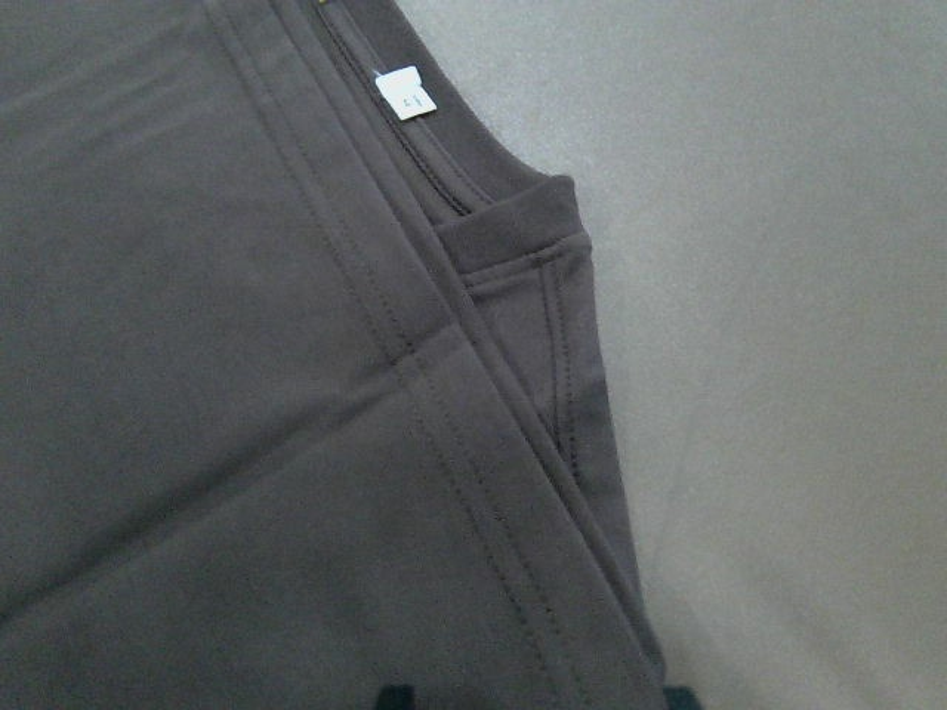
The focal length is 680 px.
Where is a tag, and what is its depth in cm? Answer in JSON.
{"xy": [400, 85], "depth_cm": 21.1}
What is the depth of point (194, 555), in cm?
16.9
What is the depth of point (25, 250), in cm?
20.6
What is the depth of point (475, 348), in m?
0.180
